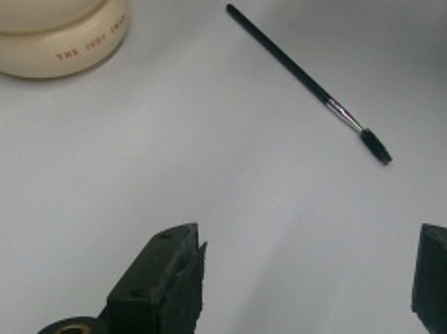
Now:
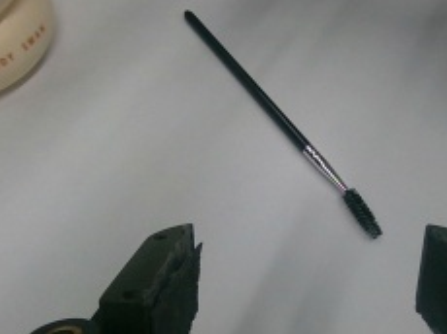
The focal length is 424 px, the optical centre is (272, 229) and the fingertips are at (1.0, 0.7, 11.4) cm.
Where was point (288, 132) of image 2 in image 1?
[314, 89]
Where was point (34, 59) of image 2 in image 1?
[116, 41]
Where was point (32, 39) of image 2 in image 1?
[117, 24]
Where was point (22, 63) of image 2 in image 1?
[108, 43]
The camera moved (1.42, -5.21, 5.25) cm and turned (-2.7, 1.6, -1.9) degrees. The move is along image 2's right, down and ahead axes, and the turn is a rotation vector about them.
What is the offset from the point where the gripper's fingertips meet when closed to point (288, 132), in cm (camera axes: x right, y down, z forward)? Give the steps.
In image 1: (314, 89)
Lens distortion: small
Corrected for the turn = (314, 89) rotated by (2.7, -1.6, 1.9) degrees = (308, 68)
Parallax in y = 68 - 132 = -64 px
Pixels from centre = 68 - 229 = -161 px
Depth = (focal length * move down - pixels from centre * move ahead) / parallax = (424 * (-5.21) - (-161) * 5.25) / (-64) = (-2209.04 - (-845.25)) / (-64) = -1363.79 / (-64) = 21.3 cm
Right of the camera = (x - centre x) * depth / focal length = (288 - 272) * 21.3 / 424 = 0.8 cm
Down from the camera = (y - centre y) * depth / focal length = (132 - 229) * 21.3 / 424 = -4.9 cm
Offset = (right, down, depth) - fingertips = (0.8, -4.9, 21.3) - (1.0, 0.7, 11.4) = (-0.2, -5.6, 9.9) cm
Is that point where the fingertips would close? no
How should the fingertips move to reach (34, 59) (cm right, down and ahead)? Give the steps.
In image 1: (116, 41)
Lens distortion: small
Corrected for the turn = (116, 41) rotated by (2.7, -1.6, 1.9) degrees = (106, 9)
Parallax in x = 106 - 34 = 72 px
Pixels from centre = 106 - 272 = -166 px
Depth = (focal length * move right - pixels from centre * move ahead) / parallax = (424 * 1.42 - (-166) * 5.25) / 72 = (602.08 - (-871.5)) / 72 = 1473.58 / 72 = 20.5 cm
Right of the camera ≈ -11.7 cm
Down from the camera ≈ -8.3 cm
Offset = (right, down, depth) - fingertips = (-11.7, -8.3, 20.5) - (1.0, 0.7, 11.4) = (-12.7, -9.0, 9.1) cm
Is that point where the fingertips would close? no
